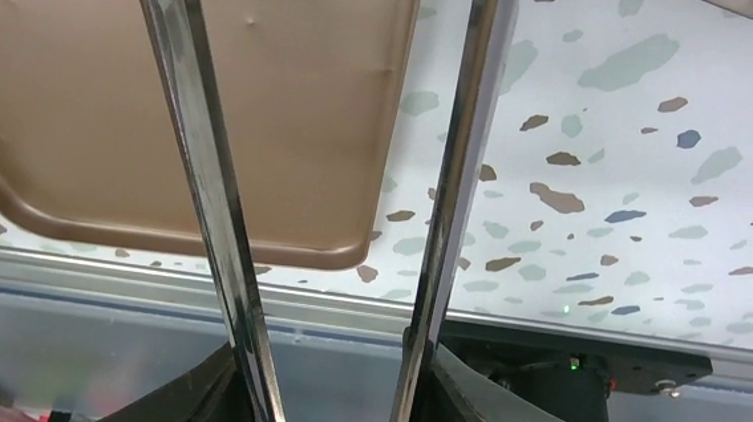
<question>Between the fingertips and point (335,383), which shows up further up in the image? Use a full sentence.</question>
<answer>In the image, the fingertips appear further up.</answer>
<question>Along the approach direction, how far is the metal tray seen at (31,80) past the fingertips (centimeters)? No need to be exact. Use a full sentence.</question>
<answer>Ignoring sideways offset, the metal tray seen at (31,80) is ahead of the fingertips along the gripper's pointing direction by 9 cm.</answer>
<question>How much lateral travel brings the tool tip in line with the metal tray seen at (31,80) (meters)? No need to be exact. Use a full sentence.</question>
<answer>The arm's lateral step to align the jaws with the metal tray seen at (31,80) is 0.11 m left.</answer>
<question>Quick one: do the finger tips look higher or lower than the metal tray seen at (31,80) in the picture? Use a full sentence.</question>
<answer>In the picture, the finger tips appear lower than the metal tray seen at (31,80).</answer>
